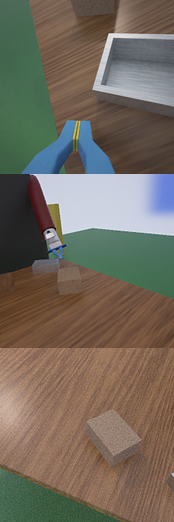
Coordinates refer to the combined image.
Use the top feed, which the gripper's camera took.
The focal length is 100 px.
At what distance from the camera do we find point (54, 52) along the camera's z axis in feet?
0.600

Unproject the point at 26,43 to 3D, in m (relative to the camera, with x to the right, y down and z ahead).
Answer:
(-0.904, -0.657, 1.510)

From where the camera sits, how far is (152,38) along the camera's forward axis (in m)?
0.102

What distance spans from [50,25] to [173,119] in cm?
26.1

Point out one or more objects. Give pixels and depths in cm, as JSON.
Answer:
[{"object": "tray", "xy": [138, 72], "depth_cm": 12.8}]

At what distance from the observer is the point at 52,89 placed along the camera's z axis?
0.505 ft

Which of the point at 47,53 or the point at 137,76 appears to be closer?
the point at 137,76

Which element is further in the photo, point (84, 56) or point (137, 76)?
point (84, 56)

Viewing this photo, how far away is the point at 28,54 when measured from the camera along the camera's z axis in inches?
55.39

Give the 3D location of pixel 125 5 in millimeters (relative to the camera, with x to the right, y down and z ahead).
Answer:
(71, -149, 183)

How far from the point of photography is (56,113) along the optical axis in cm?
13.8

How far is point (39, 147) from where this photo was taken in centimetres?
90.0

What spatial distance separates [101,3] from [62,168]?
1033 millimetres

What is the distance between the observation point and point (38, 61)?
130.6 cm

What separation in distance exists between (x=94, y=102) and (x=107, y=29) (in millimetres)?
129

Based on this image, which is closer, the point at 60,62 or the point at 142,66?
the point at 142,66

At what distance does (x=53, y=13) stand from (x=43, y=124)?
0.974m

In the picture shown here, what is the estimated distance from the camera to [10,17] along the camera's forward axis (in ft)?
6.344
